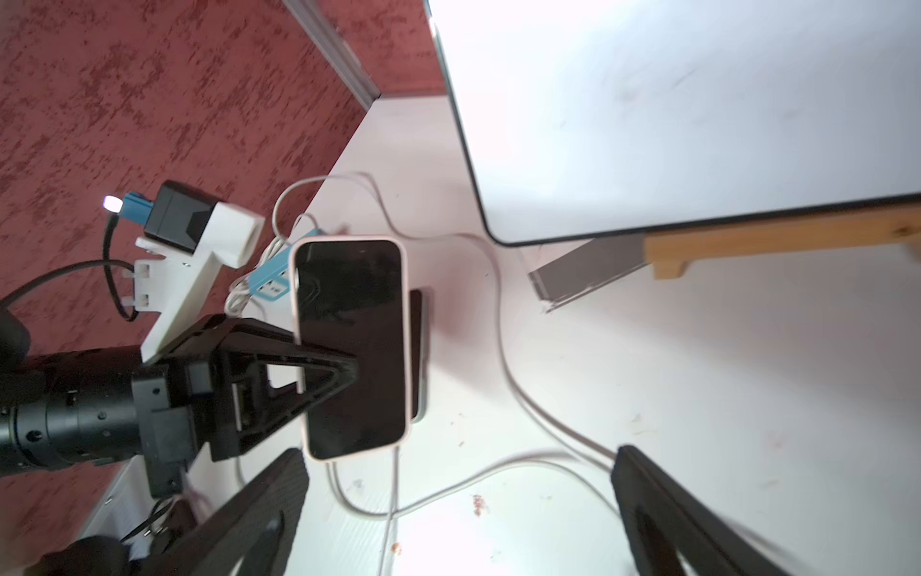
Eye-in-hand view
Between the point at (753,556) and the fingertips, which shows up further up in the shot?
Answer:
The fingertips are further up in the shot.
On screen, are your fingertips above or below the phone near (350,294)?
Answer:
In the photo, the fingertips are below the phone near (350,294).
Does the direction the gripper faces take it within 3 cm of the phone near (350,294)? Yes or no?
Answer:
no
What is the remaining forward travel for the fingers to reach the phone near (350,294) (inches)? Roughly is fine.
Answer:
Still 5 in.
